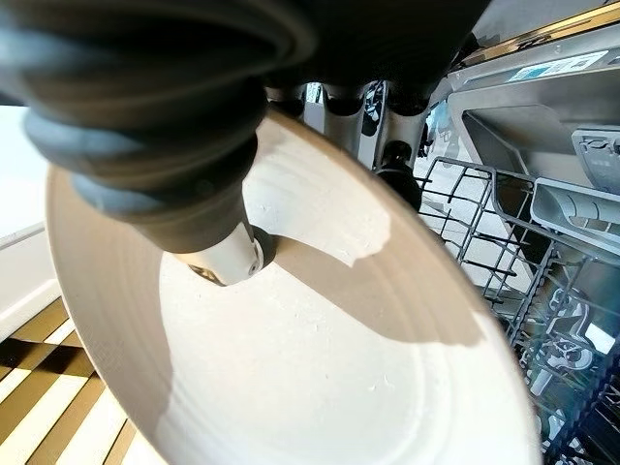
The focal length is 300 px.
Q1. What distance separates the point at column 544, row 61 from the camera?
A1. 357 mm.

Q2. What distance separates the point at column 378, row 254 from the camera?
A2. 91 mm.

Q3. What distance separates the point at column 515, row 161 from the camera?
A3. 491 mm.

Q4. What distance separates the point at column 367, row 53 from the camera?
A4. 67 mm.

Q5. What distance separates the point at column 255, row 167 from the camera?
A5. 101 mm.

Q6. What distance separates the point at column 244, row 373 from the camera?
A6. 158 mm.

